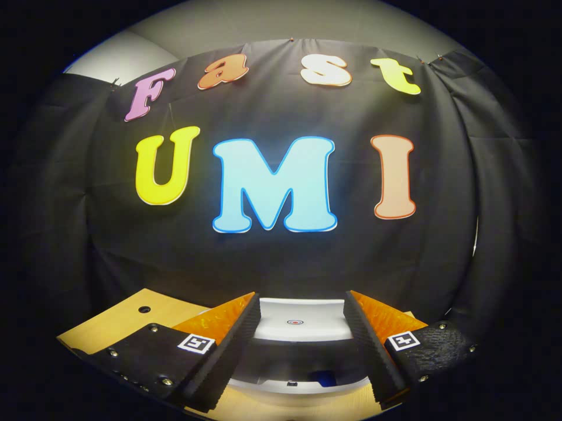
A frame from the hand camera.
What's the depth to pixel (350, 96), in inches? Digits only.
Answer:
17.8
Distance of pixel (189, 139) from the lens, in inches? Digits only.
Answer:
20.2
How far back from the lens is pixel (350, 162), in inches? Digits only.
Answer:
18.5
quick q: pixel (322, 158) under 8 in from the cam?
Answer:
No.
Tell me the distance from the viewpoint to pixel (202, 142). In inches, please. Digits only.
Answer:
20.0
